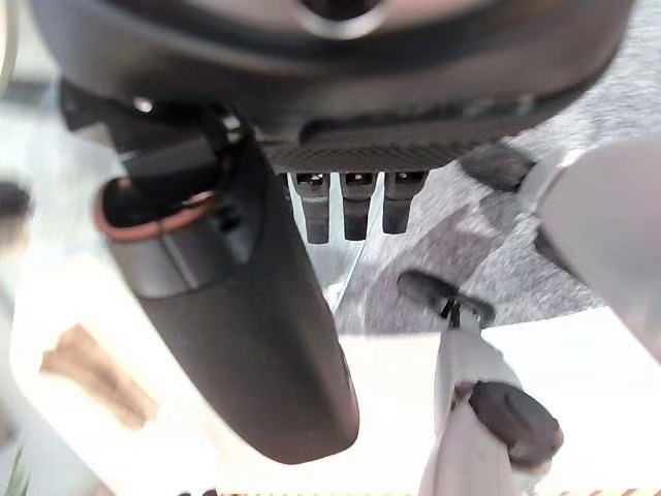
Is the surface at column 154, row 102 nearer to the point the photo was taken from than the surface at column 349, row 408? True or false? true
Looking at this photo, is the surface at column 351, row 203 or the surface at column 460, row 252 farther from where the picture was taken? surface at column 460, row 252
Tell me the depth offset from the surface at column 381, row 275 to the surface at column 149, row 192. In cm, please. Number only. -62.8
